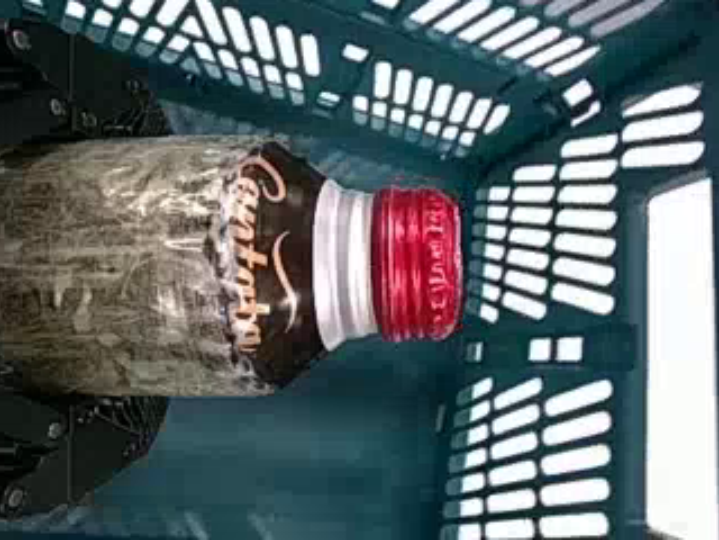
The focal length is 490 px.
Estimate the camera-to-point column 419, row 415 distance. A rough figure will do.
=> About 0.34 m
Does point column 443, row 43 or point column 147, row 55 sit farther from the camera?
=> Point column 147, row 55
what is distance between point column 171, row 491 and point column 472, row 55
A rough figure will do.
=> About 0.30 m
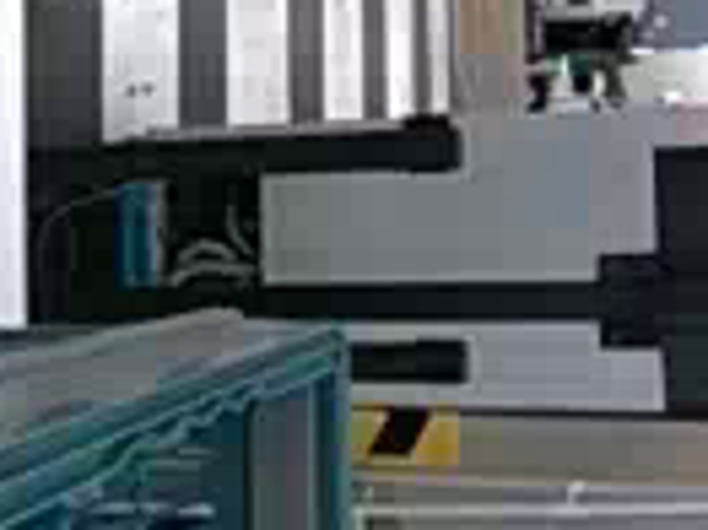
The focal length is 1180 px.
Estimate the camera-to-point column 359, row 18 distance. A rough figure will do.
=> About 4.73 m
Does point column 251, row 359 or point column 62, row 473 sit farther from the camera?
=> Point column 251, row 359
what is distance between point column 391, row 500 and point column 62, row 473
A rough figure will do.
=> About 2.05 m
